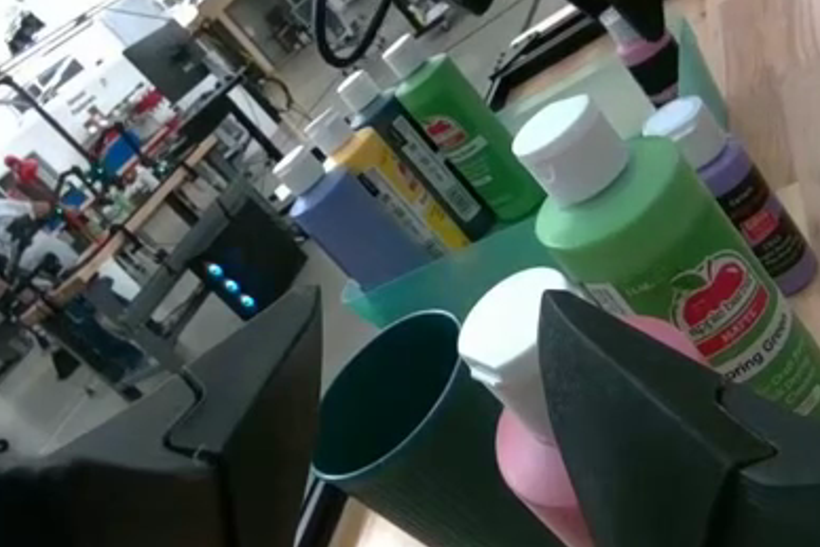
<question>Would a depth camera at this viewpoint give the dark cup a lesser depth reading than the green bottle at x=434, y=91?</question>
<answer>yes</answer>
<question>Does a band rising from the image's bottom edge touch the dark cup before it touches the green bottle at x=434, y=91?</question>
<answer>yes</answer>
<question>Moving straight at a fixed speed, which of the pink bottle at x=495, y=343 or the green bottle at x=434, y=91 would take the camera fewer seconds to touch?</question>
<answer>the pink bottle</answer>
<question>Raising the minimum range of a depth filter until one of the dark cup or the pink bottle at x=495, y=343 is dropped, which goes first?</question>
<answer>the pink bottle</answer>
